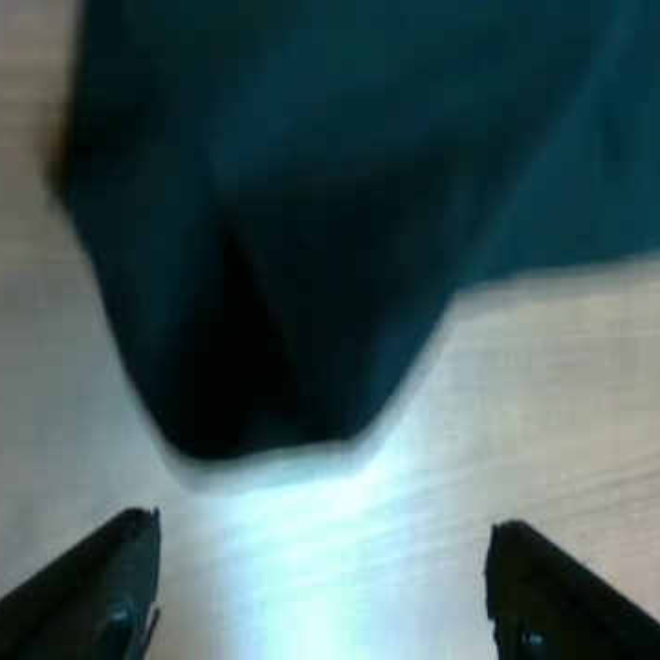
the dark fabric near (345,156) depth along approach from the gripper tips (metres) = 0.113
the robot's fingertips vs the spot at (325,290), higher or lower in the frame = lower
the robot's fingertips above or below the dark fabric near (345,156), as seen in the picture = below
